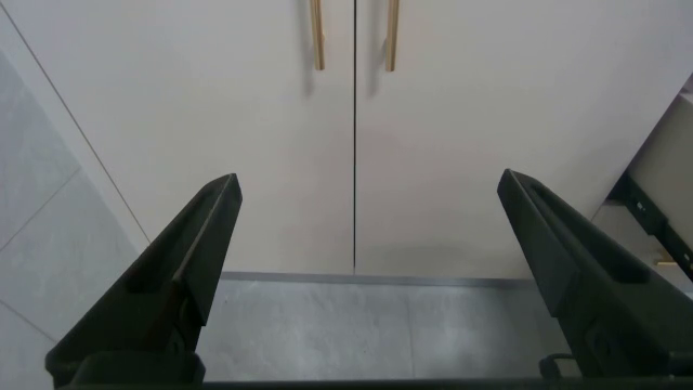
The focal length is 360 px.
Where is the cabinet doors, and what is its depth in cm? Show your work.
Position in the image: (466, 129)
Edge pixels: (357, 139), (644, 139)
Apparent size = 644 − 357 = 287 px
Actual size ≈ 39.6 cm
Distance from the camera = focal length × actual size ÷ apparent size = 360 × 39.6 ÷ 287 = 49.7 cm
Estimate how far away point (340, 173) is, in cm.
54.4
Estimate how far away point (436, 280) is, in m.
0.859
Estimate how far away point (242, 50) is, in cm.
40.9
